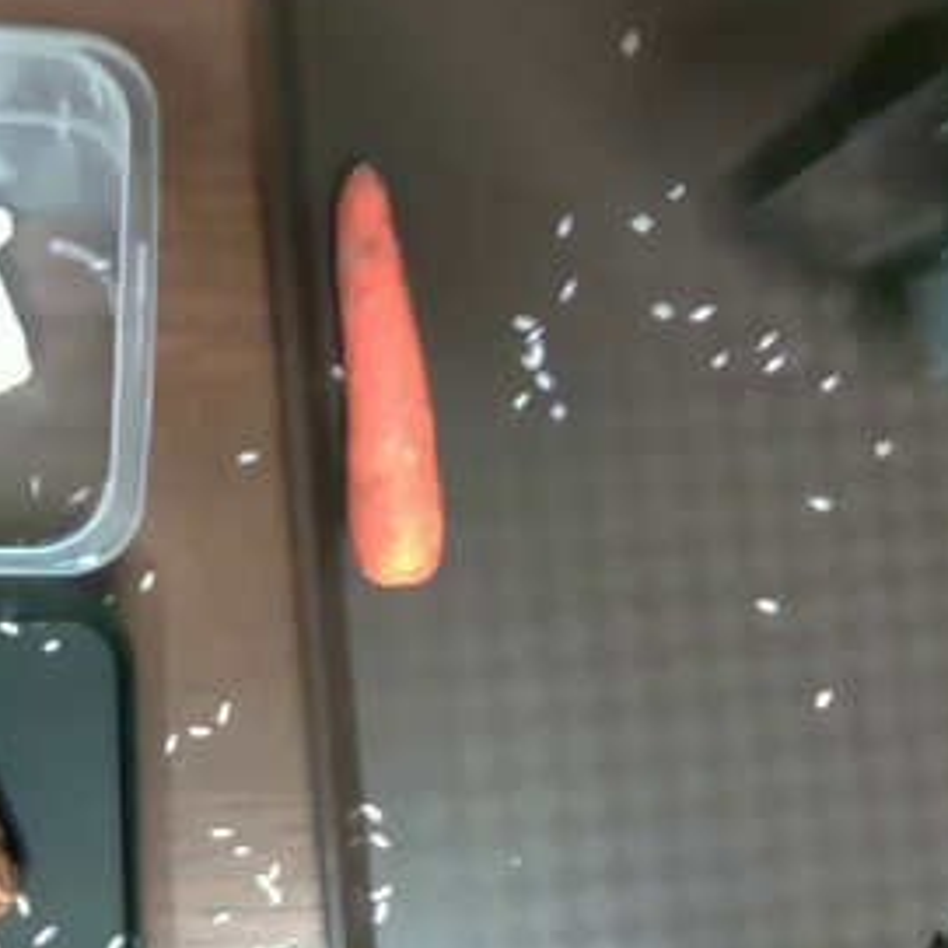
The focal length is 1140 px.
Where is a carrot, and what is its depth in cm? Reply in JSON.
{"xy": [386, 369], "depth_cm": 35.1}
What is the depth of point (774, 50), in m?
0.398
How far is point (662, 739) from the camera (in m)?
0.372
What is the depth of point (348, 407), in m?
0.364
